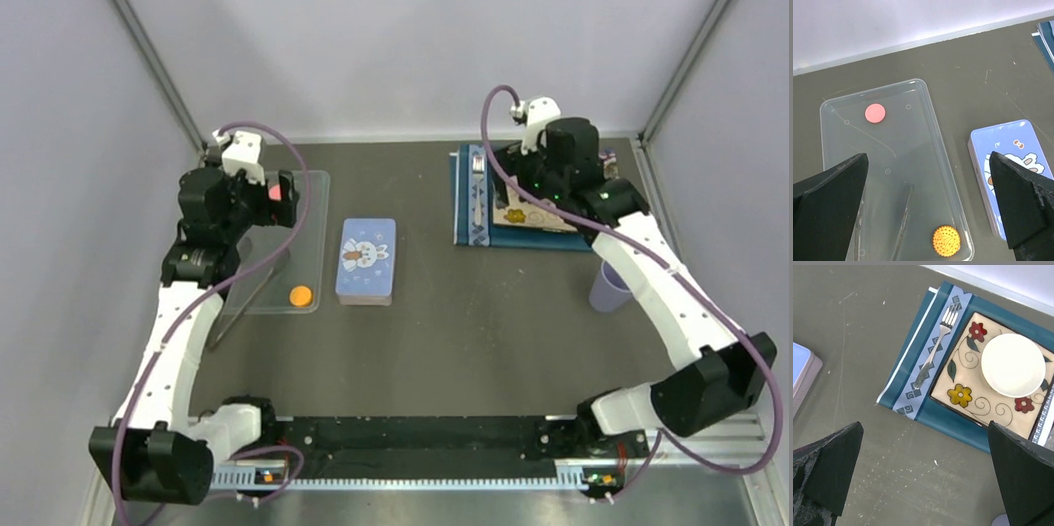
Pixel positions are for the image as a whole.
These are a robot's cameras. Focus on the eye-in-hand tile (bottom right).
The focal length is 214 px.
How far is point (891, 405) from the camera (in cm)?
39.6
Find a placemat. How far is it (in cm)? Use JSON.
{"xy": [910, 378], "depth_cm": 42.8}
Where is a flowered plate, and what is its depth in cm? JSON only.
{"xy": [965, 392], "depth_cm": 41.9}
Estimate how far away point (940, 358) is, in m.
0.438
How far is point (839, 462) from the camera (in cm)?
11.1
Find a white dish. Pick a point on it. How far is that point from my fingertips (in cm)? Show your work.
Where the fingertips would meet: at (924, 426), depth ~ 14.9 cm
White dish: at (1012, 364), depth ~ 37.8 cm
Forward = object depth - fingertip depth = 37.8 - 14.9 = 22.9 cm
Right of the fingertips ~ 15.2 cm
Down from the fingertips ~ -7.8 cm
Total distance = sqrt(forward**2 + right**2 + down**2) = sqrt(22.9**2 + 15.2**2 + (-7.8)**2) = 28.6 cm
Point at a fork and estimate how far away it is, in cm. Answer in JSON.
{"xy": [935, 347], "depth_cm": 43.7}
